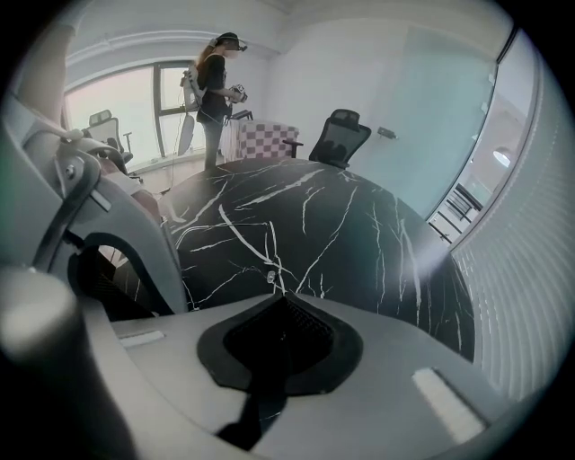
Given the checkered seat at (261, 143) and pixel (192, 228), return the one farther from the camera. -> the checkered seat at (261, 143)
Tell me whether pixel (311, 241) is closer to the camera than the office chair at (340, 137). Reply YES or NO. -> YES
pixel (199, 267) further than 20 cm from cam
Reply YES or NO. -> NO
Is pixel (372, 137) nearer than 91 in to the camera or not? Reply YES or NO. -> YES
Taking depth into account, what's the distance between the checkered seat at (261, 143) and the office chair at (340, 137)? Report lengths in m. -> 0.806 m
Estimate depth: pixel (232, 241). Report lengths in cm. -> 18.7 cm
